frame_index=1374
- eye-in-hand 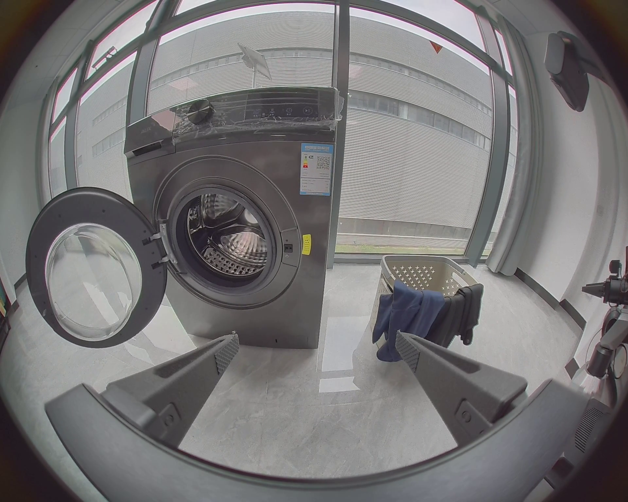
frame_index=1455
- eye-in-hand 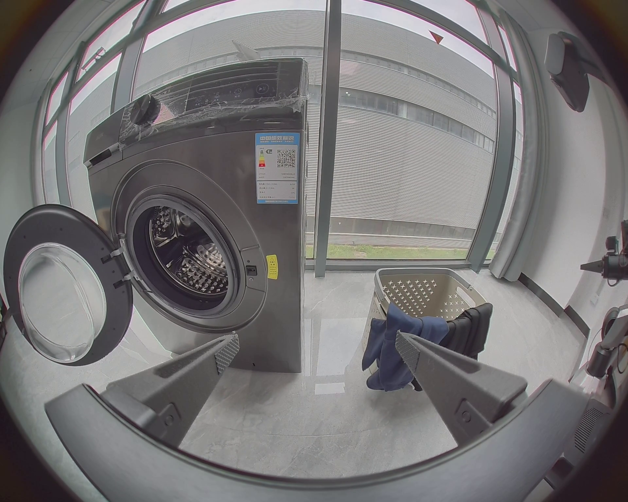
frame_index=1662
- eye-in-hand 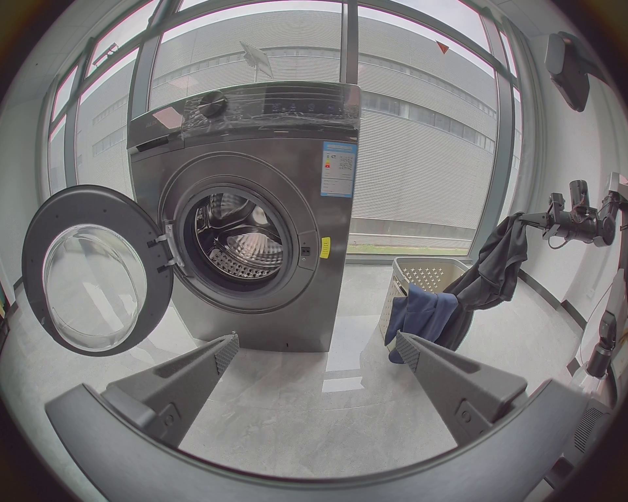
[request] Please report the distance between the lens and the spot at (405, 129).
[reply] 92.1 cm
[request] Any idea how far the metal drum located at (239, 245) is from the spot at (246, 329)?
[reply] 35.1 cm
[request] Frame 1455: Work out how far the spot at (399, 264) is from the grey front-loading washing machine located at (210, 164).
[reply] 134.7 cm
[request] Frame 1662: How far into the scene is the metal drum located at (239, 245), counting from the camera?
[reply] 70.2 cm
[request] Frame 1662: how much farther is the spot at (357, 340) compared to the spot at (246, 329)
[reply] 14.5 cm
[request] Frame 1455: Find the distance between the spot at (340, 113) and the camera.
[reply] 81.6 cm
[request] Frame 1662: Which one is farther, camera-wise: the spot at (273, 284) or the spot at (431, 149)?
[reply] the spot at (431, 149)
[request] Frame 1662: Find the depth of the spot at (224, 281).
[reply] 50.7 cm
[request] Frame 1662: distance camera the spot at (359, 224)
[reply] 124.5 cm
